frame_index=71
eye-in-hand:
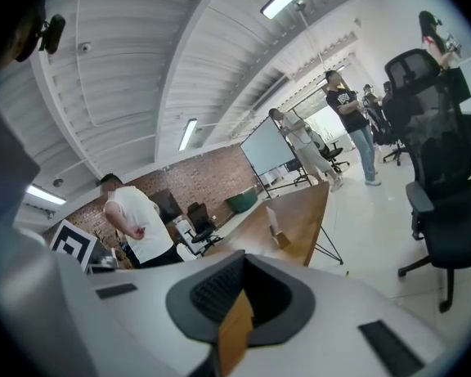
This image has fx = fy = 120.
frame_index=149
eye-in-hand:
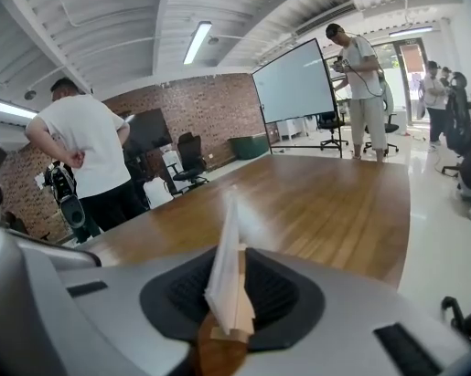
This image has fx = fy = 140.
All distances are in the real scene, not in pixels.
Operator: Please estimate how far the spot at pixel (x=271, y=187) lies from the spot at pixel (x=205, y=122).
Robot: roughly 3.43 metres
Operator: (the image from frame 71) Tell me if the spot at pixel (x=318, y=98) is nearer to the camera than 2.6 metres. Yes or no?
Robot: No
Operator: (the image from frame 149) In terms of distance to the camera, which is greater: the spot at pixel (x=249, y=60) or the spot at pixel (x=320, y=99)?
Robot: The spot at pixel (x=249, y=60), by depth.
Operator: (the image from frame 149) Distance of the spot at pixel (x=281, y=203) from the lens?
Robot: The camera is 0.32 metres from the spot at pixel (x=281, y=203).
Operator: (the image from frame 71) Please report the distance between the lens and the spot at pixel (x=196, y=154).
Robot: Approximately 4.20 metres.
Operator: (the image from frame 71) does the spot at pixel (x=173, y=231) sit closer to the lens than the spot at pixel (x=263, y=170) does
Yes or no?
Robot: No
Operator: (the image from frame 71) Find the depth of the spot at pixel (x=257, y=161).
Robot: It's 2.40 metres away.
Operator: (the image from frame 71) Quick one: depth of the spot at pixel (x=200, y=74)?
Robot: Around 1.73 metres.
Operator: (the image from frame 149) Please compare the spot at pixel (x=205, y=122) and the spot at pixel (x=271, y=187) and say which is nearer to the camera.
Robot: Pretty sure it's the spot at pixel (x=271, y=187).
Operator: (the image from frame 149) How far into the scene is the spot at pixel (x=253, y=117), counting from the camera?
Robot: 3.90 metres, roughly.
